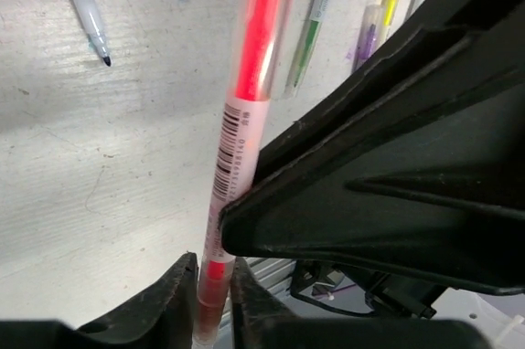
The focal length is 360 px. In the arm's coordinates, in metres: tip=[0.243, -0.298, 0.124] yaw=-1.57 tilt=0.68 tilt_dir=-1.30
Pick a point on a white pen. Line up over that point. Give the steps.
White pen: at (89, 22)
Spot straight below the gripper: (105, 155)
Offset right in the image ≈ 0.008 m, ignoring height (the point only appears left of the landing spot because of the viewpoint)
Offset up in the image ≈ 0.072 m
Image right, in the arm's axes = (cos(yaw), sin(yaw)) = (cos(-1.57), sin(-1.57)) = (0.001, -1.000)
Image up, in the arm's axes = (-sin(yaw), cos(yaw)) = (1.000, 0.001)
Move = offset right · image right + offset up · image up = 0.008 · (0.001, -1.000) + 0.072 · (1.000, 0.001) = (0.072, -0.008) m
Target = tip + move = (0.243, -0.298) + (0.072, -0.008) = (0.315, -0.306) m
Distance to move = √(0.072² + (-0.008)²) = 0.072 m
Lined up before moving (within 0.02 m)? 0.072 ≥ 0.02, so no
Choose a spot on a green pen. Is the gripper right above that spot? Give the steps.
Green pen: at (312, 25)
Spot straight below the gripper: (105, 155)
Offset right in the image ≈ 0.163 m
Offset up in the image ≈ 0.050 m
Image right, in the arm's axes = (cos(yaw), sin(yaw)) = (cos(-1.57), sin(-1.57)) = (0.001, -1.000)
Image up, in the arm's axes = (-sin(yaw), cos(yaw)) = (1.000, 0.001)
Move = offset right · image right + offset up · image up = 0.163 · (0.001, -1.000) + 0.050 · (1.000, 0.001) = (0.050, -0.163) m
Target = tip + move = (0.243, -0.298) + (0.050, -0.163) = (0.293, -0.461) m
Distance to move = √(0.050² + (-0.163)²) = 0.170 m
Lined up (within 0.02 m)? 0.170 ≥ 0.02, so no
